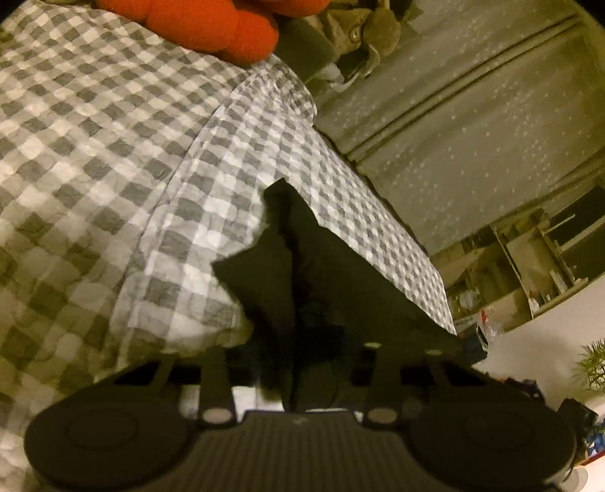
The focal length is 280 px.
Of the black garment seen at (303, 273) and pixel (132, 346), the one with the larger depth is the black garment seen at (303, 273).
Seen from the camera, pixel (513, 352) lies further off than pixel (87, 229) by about 135 centimeters.
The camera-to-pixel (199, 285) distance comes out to 14 centimeters.
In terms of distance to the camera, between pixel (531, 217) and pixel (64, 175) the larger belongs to pixel (531, 217).
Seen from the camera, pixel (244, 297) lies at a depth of 15 centimeters.
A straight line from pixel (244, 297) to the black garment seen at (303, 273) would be 5 centimeters long.
